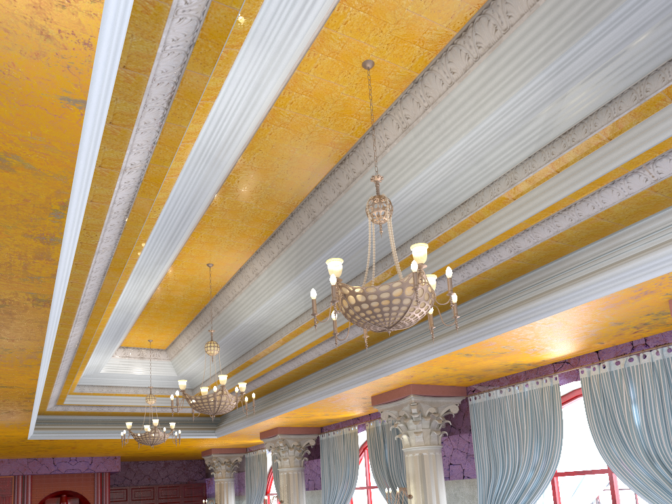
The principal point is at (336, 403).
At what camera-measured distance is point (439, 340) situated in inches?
249

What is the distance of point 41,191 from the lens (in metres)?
2.61

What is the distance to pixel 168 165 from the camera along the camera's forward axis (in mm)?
3581

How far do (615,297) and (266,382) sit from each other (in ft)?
21.4

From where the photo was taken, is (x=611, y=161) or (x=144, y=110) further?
(x=611, y=161)

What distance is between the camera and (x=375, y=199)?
4090mm

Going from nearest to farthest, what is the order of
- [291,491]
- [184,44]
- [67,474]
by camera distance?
[184,44] < [291,491] < [67,474]

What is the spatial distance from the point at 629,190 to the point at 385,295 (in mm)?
2073

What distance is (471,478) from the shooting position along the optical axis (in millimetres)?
8472

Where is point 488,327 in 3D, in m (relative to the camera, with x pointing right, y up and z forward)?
(1.55, 0.77, 5.70)

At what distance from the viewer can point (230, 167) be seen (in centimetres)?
504

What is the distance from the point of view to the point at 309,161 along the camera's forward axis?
17.8ft

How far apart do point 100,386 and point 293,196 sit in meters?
7.46

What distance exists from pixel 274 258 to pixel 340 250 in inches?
45.5

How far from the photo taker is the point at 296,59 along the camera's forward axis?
383 centimetres

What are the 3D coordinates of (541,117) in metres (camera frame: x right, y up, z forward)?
(1.51, 2.09, 4.13)

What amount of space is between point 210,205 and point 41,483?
510 inches

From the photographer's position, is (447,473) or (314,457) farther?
(314,457)

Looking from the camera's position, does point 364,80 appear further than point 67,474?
No

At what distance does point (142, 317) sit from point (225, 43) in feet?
24.7

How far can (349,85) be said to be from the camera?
4.44 meters

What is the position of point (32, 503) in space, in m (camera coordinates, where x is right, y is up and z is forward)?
(-8.56, -2.84, 15.85)

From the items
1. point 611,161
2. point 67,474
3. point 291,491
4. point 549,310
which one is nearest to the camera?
point 611,161
